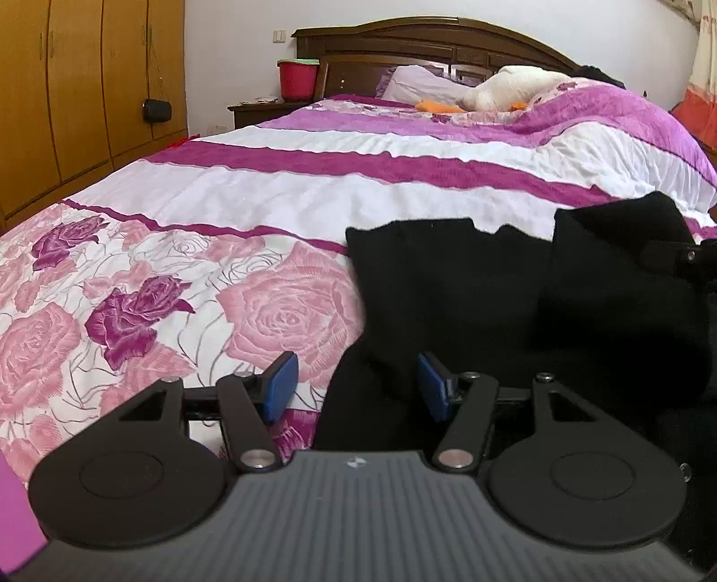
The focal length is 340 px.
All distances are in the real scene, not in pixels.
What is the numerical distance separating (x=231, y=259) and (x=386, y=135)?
0.681 m

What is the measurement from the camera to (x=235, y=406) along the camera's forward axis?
8.0 cm

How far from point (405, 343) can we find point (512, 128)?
1155 millimetres

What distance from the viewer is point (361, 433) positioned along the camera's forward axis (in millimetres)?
131

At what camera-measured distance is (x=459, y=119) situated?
115.8cm

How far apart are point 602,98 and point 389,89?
3.841 feet

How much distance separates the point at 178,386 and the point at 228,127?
8.281 feet

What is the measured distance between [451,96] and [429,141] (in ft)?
3.481

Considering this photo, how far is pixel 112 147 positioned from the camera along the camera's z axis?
148.6cm

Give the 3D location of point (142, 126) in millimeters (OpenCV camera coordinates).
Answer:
(-1406, -1013, 1688)

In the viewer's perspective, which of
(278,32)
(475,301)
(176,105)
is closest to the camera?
(475,301)

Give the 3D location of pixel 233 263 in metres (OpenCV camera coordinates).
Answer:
(-0.098, -0.014, 0.252)

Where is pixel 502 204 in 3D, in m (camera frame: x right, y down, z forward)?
(0.175, -0.092, 0.373)

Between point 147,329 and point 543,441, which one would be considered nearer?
point 543,441

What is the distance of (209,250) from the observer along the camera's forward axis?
27.5 cm

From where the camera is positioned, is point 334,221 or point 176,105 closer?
point 334,221

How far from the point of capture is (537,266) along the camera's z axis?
10.27 inches

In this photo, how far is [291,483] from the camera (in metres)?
0.053

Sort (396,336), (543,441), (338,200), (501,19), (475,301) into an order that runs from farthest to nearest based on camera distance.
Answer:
1. (501,19)
2. (338,200)
3. (475,301)
4. (396,336)
5. (543,441)

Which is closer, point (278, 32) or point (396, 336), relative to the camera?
point (396, 336)

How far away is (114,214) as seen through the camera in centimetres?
35.1

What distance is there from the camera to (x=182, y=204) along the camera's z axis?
0.372 meters

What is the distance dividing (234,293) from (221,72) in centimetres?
244.0
